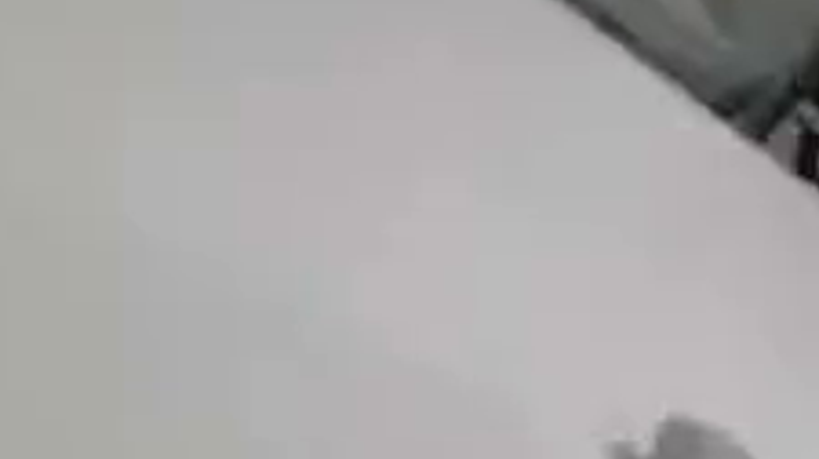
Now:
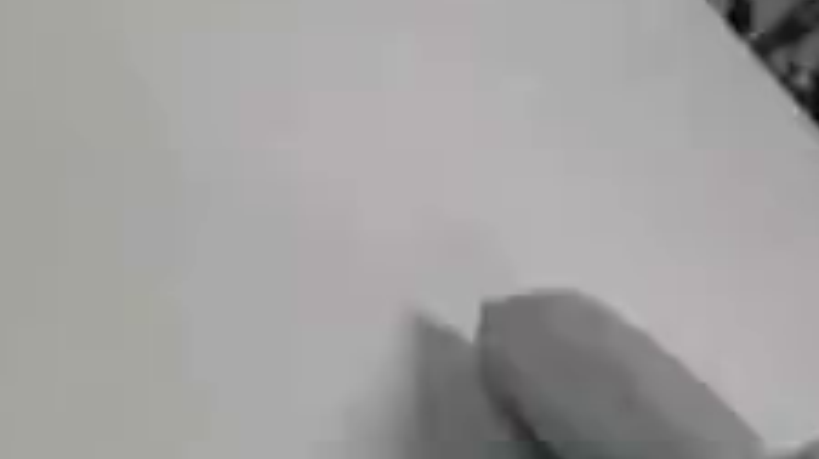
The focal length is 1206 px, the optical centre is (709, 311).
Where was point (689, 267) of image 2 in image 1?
[781, 386]
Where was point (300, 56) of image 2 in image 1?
[430, 278]
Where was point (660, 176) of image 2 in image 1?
[743, 313]
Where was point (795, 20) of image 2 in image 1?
out of view
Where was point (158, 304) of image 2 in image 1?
out of view
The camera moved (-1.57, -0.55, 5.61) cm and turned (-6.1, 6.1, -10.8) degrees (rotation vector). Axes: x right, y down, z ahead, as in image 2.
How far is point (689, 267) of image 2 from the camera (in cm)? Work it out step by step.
Same point in image 1: (781, 386)
Lens distortion: small
Corrected for the turn = (781, 386) rotated by (6.1, -6.1, 10.8) degrees = (650, 258)
Disparity in x = 650 - 689 = -39 px
Pixels from centre = 650 - 709 = -59 px
Depth = (focal length * move right - pixels from centre * move ahead) / disparity = (1206 * (-1.57) - (-59) * 5.61) / (-39) = (-1893.42 - (-330.99)) / (-39) = -1562.43 / (-39) = 40.1 cm
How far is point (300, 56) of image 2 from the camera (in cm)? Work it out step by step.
Same point in image 1: (430, 278)
Lens distortion: small
Corrected for the turn = (430, 278) rotated by (6.1, -6.1, 10.8) degrees = (312, 80)
Disparity in y = 80 - 56 = 24 px
Pixels from centre = 80 - 311 = -231 px
Depth = (focal length * move down - pixels from centre * move ahead) / disparity = (1206 * (-0.55) - (-231) * 5.61) / 24 = (-663.3 - (-1295.91)) / 24 = 632.61 / 24 = 26.4 cm
